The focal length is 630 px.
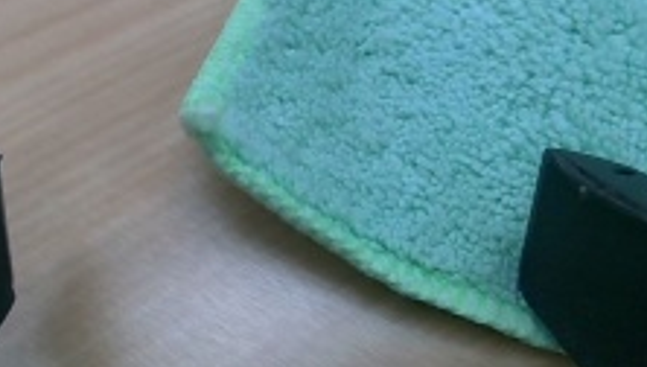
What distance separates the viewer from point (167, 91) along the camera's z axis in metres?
0.121

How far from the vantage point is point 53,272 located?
10.5 cm

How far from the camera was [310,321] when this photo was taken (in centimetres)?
10.4

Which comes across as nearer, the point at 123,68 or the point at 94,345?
the point at 94,345

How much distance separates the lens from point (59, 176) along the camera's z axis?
11.3 cm

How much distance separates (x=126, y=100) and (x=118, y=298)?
0.040 m

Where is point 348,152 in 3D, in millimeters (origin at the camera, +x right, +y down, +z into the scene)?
(4, -5, 102)

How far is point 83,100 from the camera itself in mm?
120

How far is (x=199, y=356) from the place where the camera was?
3.96 inches

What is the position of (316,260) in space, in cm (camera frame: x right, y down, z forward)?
(-0.2, 1.3, 10.4)

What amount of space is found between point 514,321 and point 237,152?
0.162ft

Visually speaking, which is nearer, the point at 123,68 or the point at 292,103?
the point at 292,103

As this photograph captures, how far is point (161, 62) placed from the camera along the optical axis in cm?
12.4

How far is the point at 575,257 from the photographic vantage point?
0.086m

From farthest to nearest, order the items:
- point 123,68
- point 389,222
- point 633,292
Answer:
point 123,68
point 389,222
point 633,292

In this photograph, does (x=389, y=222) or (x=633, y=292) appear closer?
(x=633, y=292)

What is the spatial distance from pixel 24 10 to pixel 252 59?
0.062 meters

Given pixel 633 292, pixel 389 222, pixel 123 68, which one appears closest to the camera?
pixel 633 292

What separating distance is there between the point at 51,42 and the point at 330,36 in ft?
0.200

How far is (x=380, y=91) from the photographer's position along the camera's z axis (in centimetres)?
10.6

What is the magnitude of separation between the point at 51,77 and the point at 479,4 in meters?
0.083

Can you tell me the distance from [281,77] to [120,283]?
4.5 cm

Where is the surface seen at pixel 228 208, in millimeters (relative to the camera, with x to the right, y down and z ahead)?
(-17, 4, 111)
